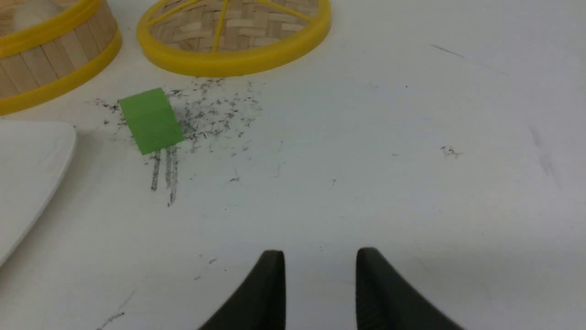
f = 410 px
1. point (581,237) further than 20 inches from cam
no
2. Which object has the greater depth, point (354,312) or point (475,176)?
point (475,176)
3. Is point (458,46) nearer than 30 inches to the camera or not?
yes
4. camera to point (217,278) distance pls
Use inches. Digits only.
8.9
5. depth from camera for point (532,144)
Use inches. Digits only.
10.9
6. Does the gap between the lens and point (219,195) exceed 7 inches?
yes
